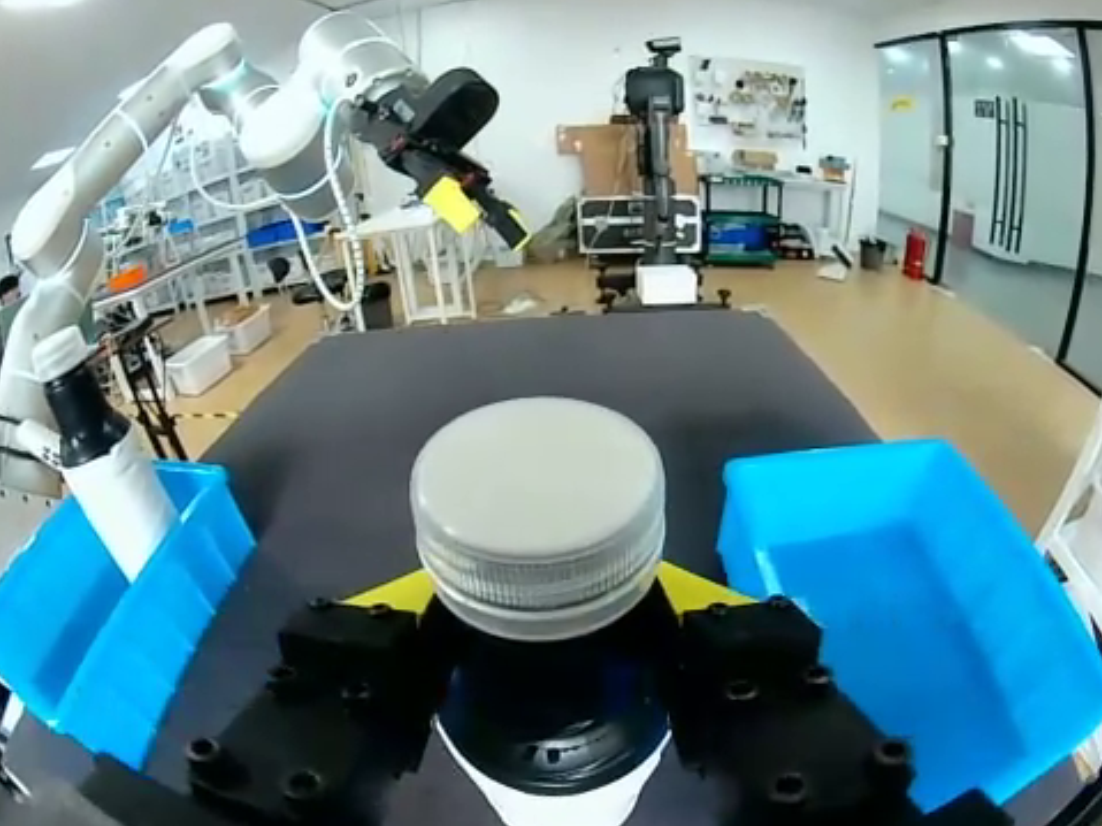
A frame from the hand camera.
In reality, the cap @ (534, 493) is 4.0 cm wide.
